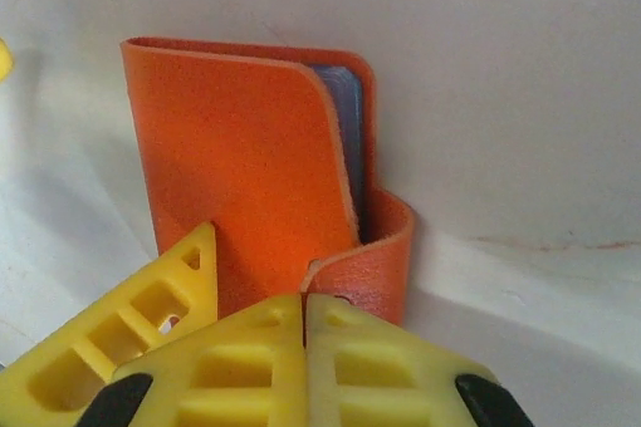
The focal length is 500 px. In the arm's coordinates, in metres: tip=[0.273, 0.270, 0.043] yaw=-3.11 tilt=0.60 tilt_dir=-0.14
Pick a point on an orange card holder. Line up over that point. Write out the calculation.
Orange card holder: at (230, 156)
Going straight down, the gripper lands at: (368, 252)
Offset right in the picture: about -0.031 m
Offset up in the picture: about 0.021 m
Picture right, in the arm's axes = (cos(yaw), sin(yaw)) = (cos(-3.11), sin(-3.11)) = (-1.000, -0.032)
Picture up, in the arm's axes = (-sin(yaw), cos(yaw)) = (0.032, -1.000)
Move = offset right * picture right + offset up * picture up = -0.031 * (-1.000, -0.032) + 0.021 * (0.032, -1.000) = (0.032, -0.020) m
Goal = tip + move = (0.273, 0.270) + (0.032, -0.020) = (0.305, 0.250) m
Distance to move = sqrt(0.032^2 + (-0.020)^2) = 0.038 m
Lined up before moving (within 0.02 m)? 0.038 >= 0.02, so no
